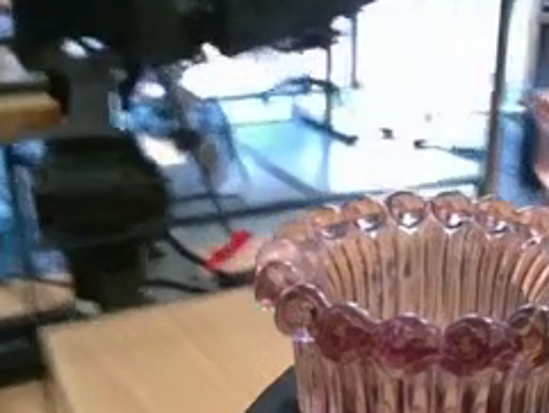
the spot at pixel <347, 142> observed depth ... 406 cm
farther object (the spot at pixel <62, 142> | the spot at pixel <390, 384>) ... The spot at pixel <62, 142>
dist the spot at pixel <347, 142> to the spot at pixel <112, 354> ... 386 cm
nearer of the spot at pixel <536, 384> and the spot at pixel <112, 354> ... The spot at pixel <536, 384>
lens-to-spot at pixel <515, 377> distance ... 7 cm
